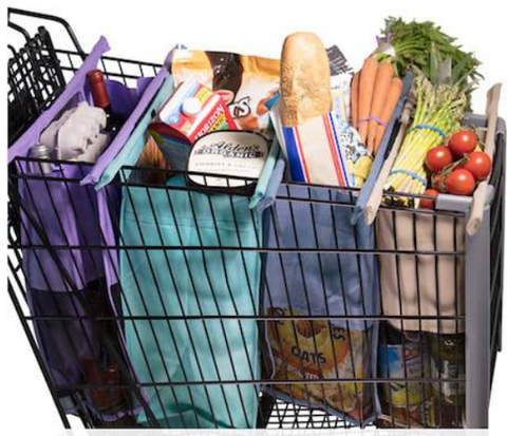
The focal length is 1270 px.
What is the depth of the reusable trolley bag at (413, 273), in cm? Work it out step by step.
Endpoints: (419, 211), (419, 331)
Real size ~ 30.5 cm
Size in pixels = 331 - 211 = 120 px
Distance from the camera = focal length * real size / size in pixels = 1270 * 30.5 / 120 = 322.8 cm
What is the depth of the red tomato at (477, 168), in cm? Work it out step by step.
Endpoints: (468, 154), (489, 174)
Real size ~ 7.3 cm
Size in pixels = sqrt((489 - 468)**2 + (174 - 154)**2) = 29 px
Distance from the camera = focal length * real size / size in pixels = 1270 * 7.3 / 29 = 319.7 cm
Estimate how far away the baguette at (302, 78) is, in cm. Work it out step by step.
Endpoints: (301, 31), (301, 124)
Real size ~ 23.4 cm
Size in pixels = 124 - 31 = 93 px
Distance from the camera = focal length * real size / size in pixels = 1270 * 23.4 / 93 = 319.5 cm
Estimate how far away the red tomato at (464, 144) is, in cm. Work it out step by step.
Endpoints: (447, 142), (477, 142)
Real size ~ 7.6 cm
Size in pixels = 477 - 447 = 30 px
Distance from the camera = focal length * real size / size in pixels = 1270 * 7.6 / 30 = 321.7 cm
